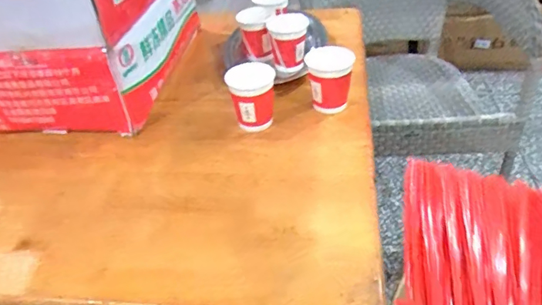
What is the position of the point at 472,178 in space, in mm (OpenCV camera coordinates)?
(131, 17, 289)

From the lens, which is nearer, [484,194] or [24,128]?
[484,194]

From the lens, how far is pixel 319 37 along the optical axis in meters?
0.87

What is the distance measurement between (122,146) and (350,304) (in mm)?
412

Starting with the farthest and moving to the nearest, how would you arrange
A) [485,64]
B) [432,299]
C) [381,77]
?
[485,64]
[381,77]
[432,299]

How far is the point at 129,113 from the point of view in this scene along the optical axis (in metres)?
0.70

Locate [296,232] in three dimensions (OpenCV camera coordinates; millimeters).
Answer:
(30, 94, 522)

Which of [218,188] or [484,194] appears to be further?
[218,188]

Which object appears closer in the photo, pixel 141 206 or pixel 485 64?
pixel 141 206

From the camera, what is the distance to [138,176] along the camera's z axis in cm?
61.8

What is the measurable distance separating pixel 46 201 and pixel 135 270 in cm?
18.9

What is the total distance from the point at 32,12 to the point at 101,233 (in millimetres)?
320

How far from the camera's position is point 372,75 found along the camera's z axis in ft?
4.39

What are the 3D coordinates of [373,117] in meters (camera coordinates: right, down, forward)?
(0.269, -0.092, 1.163)

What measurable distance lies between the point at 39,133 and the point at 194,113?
0.25m

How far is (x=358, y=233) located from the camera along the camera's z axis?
503 millimetres

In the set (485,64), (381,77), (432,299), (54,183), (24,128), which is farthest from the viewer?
(485,64)

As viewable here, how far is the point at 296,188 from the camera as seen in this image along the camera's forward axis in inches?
22.79

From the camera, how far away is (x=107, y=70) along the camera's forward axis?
2.073 feet

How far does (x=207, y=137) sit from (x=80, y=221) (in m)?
0.21

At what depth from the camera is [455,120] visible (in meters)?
1.14

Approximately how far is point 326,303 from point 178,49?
21.62 inches

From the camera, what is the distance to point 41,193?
0.61 meters
